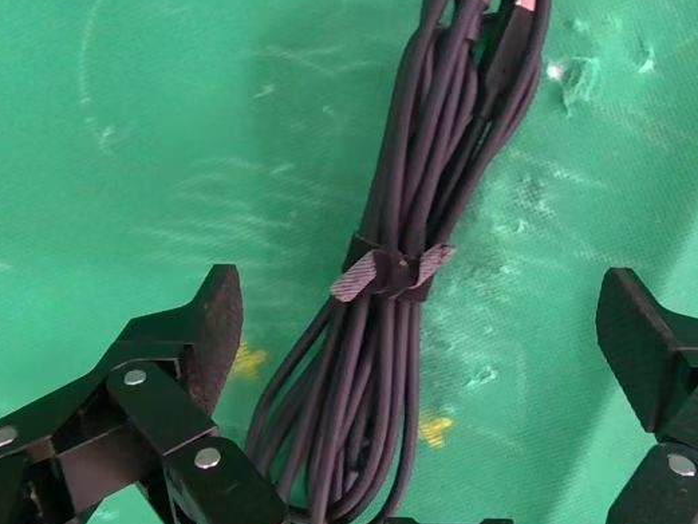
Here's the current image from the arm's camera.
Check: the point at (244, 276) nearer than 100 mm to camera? No
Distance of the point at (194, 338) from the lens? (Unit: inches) 4.9 in
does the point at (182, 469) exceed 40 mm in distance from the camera Yes
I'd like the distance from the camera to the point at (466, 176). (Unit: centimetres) 14.5 cm
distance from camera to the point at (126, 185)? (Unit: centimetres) 17.2 cm
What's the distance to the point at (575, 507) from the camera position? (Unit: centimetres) 18.7 cm
